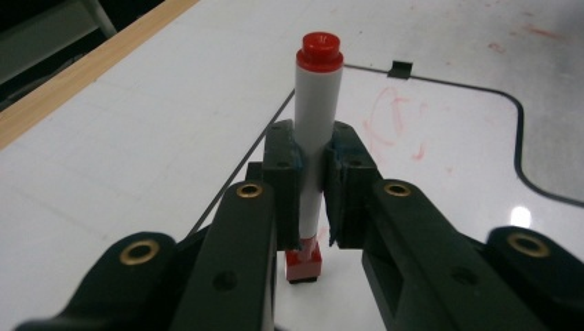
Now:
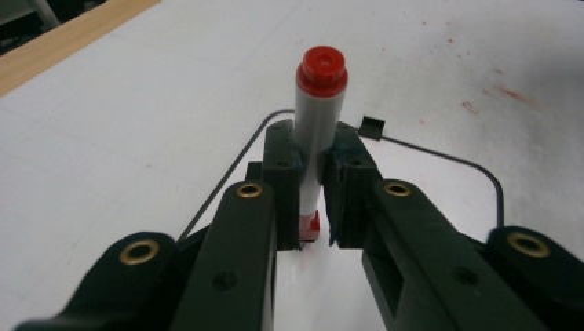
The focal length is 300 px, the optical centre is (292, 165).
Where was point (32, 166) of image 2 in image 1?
[130, 118]
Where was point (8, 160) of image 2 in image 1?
[114, 116]
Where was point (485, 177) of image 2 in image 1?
[507, 101]
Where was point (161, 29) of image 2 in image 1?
[214, 13]
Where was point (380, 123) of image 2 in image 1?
[409, 65]
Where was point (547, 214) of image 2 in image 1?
[569, 127]
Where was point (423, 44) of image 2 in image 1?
[451, 0]
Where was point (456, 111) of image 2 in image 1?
[482, 51]
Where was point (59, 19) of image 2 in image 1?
[117, 29]
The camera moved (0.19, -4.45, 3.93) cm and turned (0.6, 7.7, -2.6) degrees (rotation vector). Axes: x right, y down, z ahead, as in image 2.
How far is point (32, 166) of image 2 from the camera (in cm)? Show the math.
In image 1: (130, 118)
Lens distortion: small
Without the rotation = (130, 118) rotated by (-0.6, -7.7, 2.6) degrees = (76, 108)
Parallax in y = 108 - 166 = -58 px
Pixels from centre = 108 - 165 = -57 px
Depth = (focal length * move down - pixels from centre * move ahead) / parallax = (300 * (-4.45) - (-57) * 3.93) / (-58) = (-1335 - (-224.01)) / (-58) = -1110.99 / (-58) = 19.2 cm
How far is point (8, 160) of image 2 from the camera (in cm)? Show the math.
In image 1: (114, 116)
Lens distortion: small
Without the rotation = (114, 116) rotated by (-0.6, -7.7, 2.6) degrees = (58, 105)
Parallax in y = 105 - 160 = -55 px
Pixels from centre = 105 - 165 = -60 px
Depth = (focal length * move down - pixels from centre * move ahead) / parallax = (300 * (-4.45) - (-60) * 3.93) / (-55) = (-1335 - (-235.8)) / (-55) = -1099.2 / (-55) = 20.0 cm
